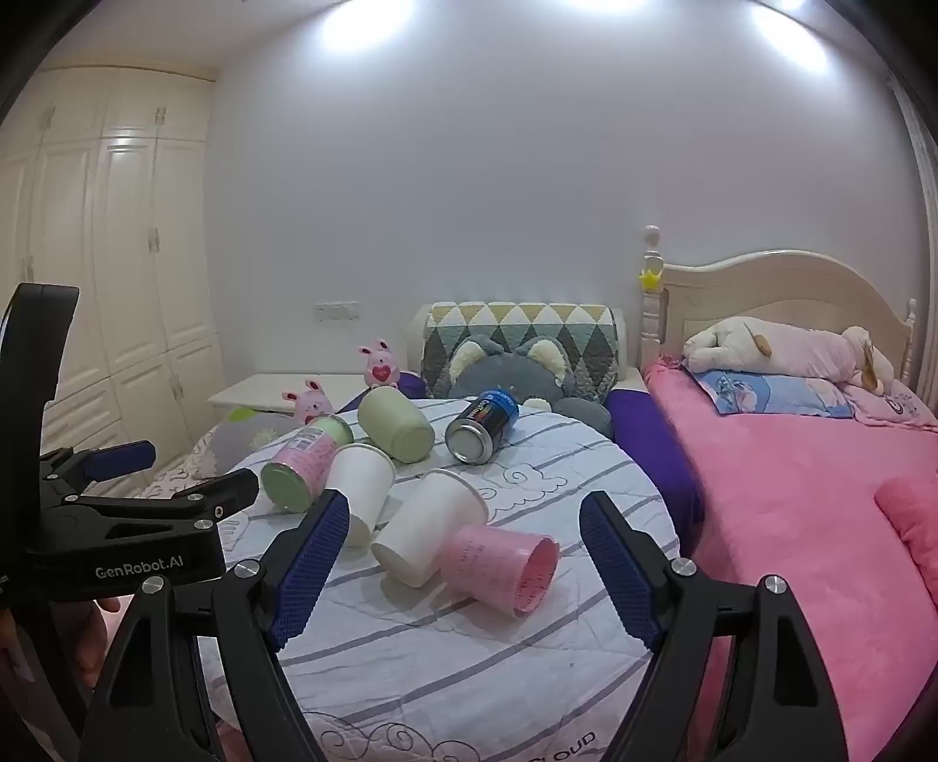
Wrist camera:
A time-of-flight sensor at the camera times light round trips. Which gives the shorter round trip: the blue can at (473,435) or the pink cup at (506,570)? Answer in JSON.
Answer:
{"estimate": "the pink cup"}
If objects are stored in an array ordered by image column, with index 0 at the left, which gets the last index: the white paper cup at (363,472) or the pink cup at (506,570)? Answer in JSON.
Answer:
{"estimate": "the pink cup"}
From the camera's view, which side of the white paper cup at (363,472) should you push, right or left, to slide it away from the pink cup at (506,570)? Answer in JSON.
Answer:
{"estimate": "right"}
